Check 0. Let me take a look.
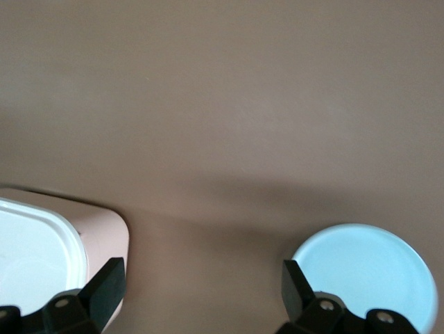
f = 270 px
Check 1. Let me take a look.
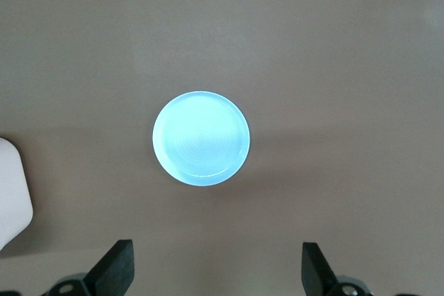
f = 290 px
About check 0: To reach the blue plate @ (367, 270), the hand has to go right.
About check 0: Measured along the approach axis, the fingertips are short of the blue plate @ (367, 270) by 195 mm.
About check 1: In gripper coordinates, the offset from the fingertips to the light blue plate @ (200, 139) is 62 mm to the left, 23 mm up and 406 mm forward.
